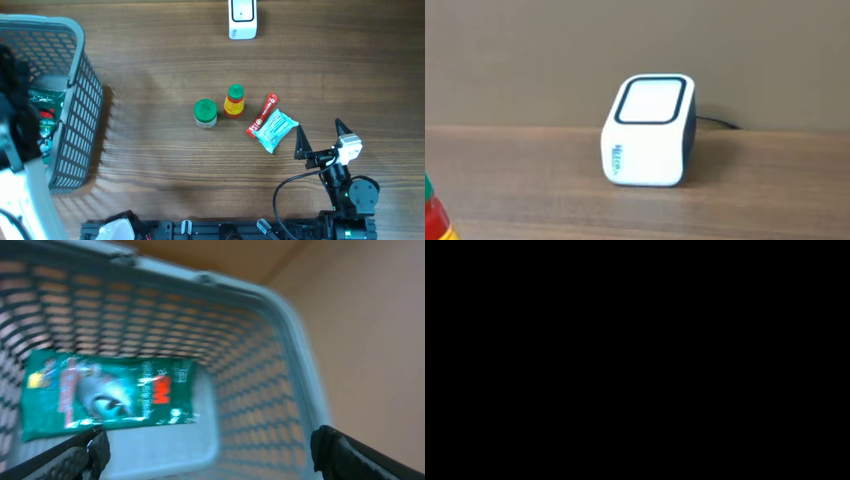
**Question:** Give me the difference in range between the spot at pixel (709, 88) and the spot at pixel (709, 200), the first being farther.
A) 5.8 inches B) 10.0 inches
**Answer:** A) 5.8 inches

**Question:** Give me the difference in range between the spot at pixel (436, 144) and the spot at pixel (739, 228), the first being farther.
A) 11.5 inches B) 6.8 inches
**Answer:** A) 11.5 inches

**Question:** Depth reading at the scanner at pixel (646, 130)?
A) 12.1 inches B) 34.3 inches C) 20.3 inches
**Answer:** C) 20.3 inches

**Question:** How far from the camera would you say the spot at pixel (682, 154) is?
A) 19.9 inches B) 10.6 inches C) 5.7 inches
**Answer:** A) 19.9 inches

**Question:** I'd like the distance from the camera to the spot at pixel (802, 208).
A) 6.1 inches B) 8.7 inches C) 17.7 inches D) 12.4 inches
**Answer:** C) 17.7 inches

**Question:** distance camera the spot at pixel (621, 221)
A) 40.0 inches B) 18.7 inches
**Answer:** B) 18.7 inches

